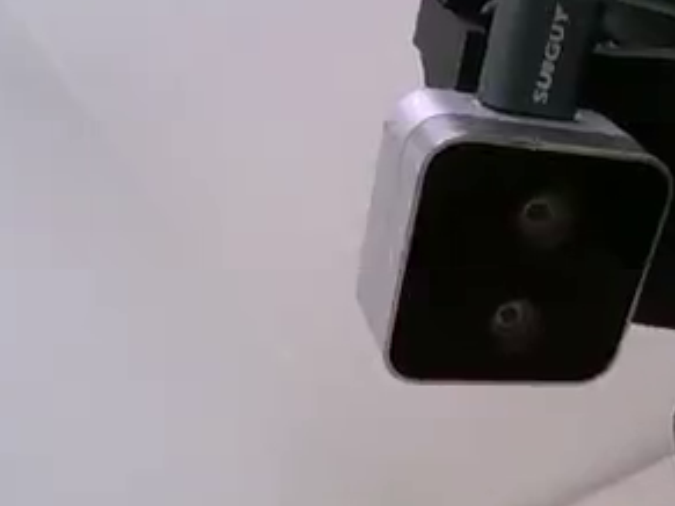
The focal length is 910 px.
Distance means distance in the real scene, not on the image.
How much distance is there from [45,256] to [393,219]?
689 millimetres

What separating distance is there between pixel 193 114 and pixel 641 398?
519mm

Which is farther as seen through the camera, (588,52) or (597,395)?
(597,395)

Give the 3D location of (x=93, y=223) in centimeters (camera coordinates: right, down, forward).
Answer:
(-21.3, -2.3, 87.7)

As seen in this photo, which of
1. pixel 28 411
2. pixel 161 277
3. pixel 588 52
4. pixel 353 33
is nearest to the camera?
pixel 588 52

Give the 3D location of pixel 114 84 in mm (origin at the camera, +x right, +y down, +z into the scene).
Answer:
(-200, -152, 914)

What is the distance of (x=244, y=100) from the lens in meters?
0.893

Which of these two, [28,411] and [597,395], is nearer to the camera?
[28,411]

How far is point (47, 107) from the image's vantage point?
0.920 m

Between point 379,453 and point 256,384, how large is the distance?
149 mm

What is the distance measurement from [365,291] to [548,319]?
0.103 feet

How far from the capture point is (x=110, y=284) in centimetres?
83.6

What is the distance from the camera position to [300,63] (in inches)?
34.34

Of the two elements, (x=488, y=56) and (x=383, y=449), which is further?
(x=383, y=449)

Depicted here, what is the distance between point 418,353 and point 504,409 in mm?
815

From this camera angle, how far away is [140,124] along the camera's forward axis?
919 millimetres

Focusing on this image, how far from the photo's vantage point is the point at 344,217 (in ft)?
2.962

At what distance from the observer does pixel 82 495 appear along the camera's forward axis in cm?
64.8

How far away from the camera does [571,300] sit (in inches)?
5.55

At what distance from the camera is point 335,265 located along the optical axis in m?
0.918

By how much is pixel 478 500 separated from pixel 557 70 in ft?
2.917

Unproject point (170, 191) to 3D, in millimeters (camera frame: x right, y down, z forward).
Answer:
(-155, -56, 931)

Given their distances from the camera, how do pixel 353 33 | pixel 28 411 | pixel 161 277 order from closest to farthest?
pixel 28 411
pixel 353 33
pixel 161 277
